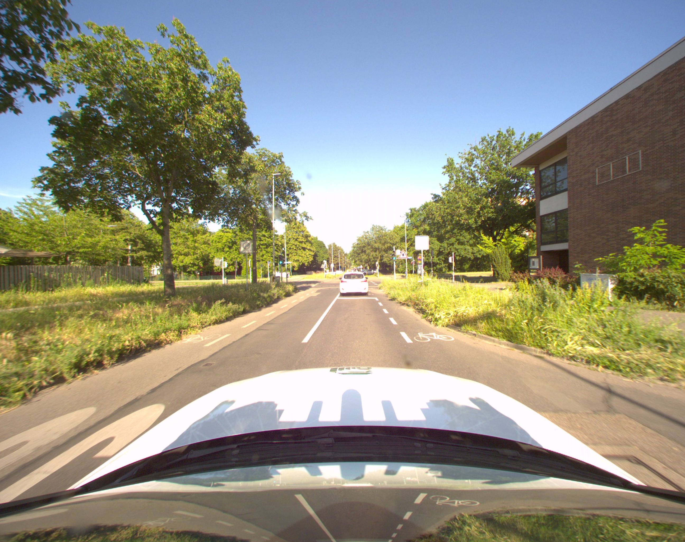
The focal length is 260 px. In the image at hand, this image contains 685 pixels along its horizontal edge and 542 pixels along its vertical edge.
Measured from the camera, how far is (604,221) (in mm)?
13636

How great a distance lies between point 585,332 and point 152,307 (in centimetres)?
1101

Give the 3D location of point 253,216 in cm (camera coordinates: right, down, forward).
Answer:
(-703, -393, 1911)

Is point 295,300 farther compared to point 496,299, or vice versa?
point 295,300

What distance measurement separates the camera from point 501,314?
18.4 ft

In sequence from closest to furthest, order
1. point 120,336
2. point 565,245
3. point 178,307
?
point 120,336 < point 178,307 < point 565,245

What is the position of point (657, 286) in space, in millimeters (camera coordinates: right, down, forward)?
(9435, 518, 7786)

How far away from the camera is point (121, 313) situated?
746 centimetres

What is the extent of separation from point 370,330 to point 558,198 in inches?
819

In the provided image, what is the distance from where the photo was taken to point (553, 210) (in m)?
19.6

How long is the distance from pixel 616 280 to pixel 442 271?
49.2 metres

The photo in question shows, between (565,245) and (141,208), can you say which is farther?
(565,245)

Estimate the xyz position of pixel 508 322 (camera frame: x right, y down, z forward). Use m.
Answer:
(3.38, 1.09, 5.39)

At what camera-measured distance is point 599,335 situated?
422 cm

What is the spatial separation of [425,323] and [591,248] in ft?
44.8

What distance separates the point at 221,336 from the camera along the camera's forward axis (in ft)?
21.6

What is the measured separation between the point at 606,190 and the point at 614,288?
25.4ft

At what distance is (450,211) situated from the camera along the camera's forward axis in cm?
2488

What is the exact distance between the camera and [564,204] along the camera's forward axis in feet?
60.8

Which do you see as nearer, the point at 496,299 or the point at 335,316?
the point at 496,299

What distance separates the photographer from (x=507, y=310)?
5453 mm

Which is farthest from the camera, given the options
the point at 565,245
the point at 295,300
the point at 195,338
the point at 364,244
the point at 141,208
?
the point at 364,244

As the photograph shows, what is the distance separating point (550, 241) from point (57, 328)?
27.0 m
